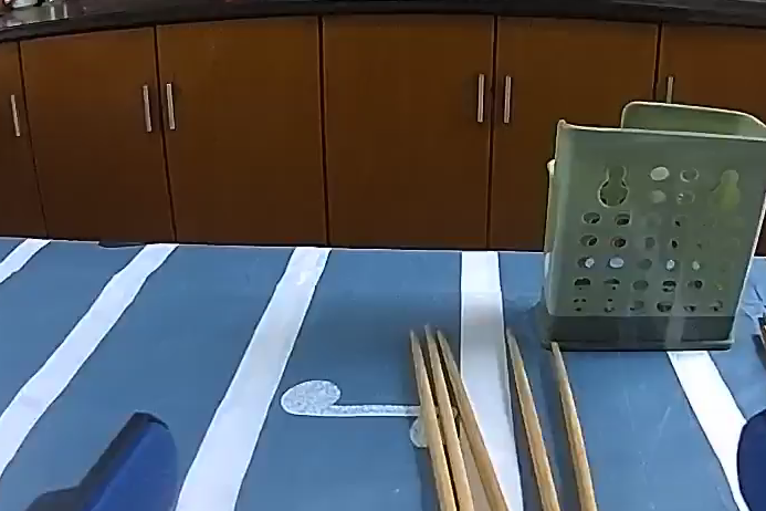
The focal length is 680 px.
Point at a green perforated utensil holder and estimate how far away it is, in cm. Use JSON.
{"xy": [656, 202], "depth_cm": 38.3}
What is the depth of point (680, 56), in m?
1.506
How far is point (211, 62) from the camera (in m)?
1.426
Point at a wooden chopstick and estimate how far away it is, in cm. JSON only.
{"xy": [428, 402], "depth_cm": 36.2}
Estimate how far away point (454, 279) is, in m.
0.508
